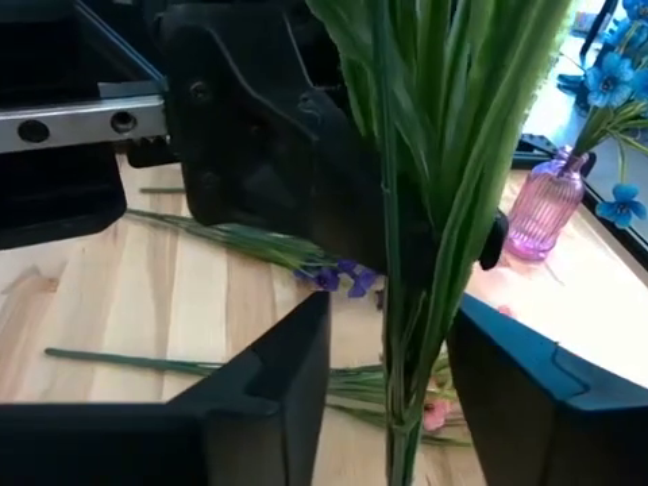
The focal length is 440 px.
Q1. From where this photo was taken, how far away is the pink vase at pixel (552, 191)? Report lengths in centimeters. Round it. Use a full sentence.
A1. The pink vase at pixel (552, 191) lies at roughly 46 cm from the camera.

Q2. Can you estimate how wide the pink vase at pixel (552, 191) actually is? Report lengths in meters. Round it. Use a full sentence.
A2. The estimated width of the pink vase at pixel (552, 191) is 0.06 m.

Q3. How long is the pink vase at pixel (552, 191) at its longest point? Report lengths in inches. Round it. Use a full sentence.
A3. The maximum extent of the pink vase at pixel (552, 191) is roughly 5 in.

